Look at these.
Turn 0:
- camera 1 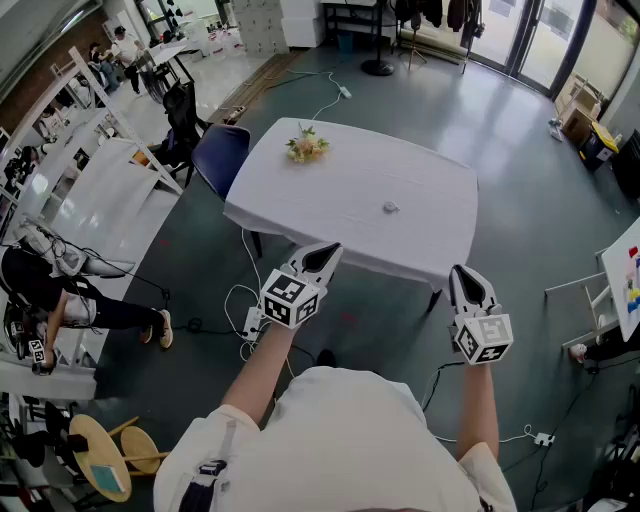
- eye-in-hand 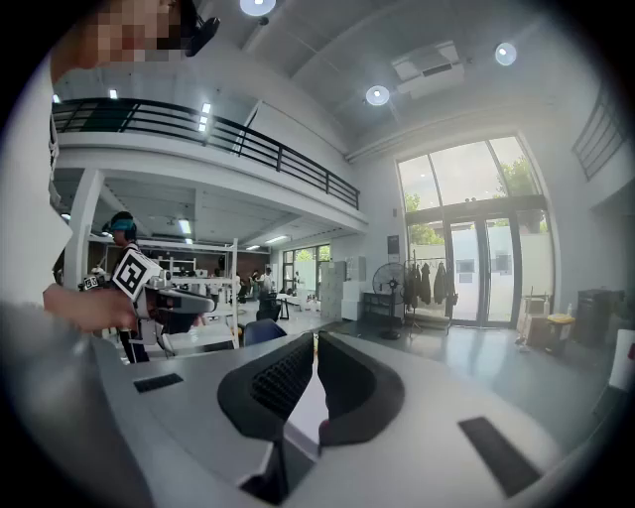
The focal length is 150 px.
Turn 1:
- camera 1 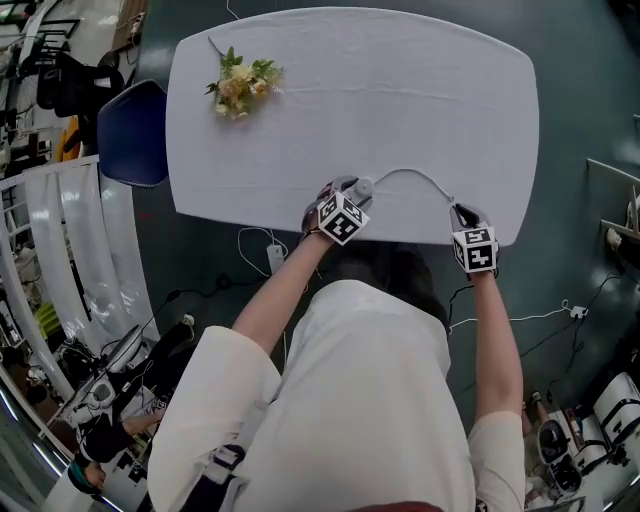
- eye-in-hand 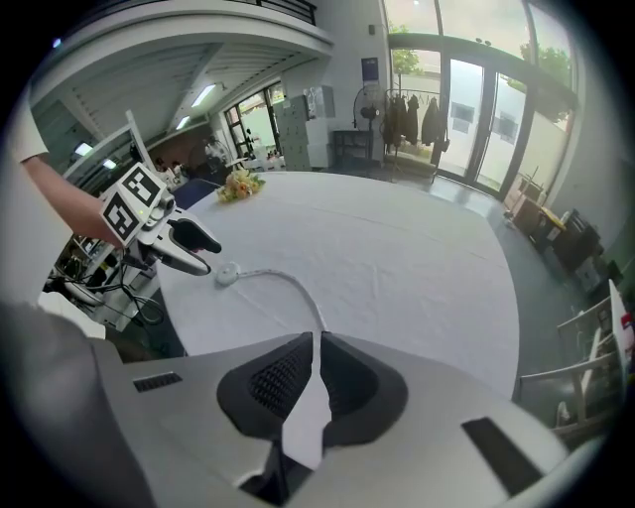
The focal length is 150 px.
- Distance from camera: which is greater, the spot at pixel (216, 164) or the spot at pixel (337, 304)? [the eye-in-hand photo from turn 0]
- The spot at pixel (337, 304)
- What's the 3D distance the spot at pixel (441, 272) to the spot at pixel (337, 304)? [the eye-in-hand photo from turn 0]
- 2.8 m
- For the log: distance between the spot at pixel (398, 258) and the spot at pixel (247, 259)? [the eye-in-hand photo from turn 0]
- 5.4 m
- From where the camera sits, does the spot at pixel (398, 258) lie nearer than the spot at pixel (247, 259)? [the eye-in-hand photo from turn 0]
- Yep
